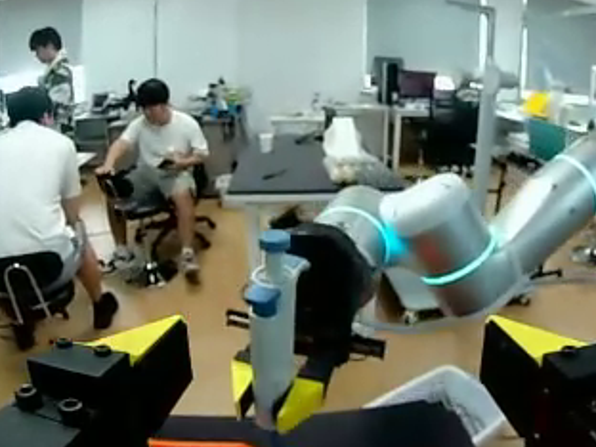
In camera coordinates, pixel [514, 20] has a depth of 470.3 centimetres.
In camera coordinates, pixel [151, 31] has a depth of 447.5 centimetres.
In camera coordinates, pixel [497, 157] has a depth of 231.9 centimetres.
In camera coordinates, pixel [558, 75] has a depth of 486.7 centimetres.
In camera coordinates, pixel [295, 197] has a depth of 154.2 centimetres.
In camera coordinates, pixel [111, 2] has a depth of 427.7 centimetres.
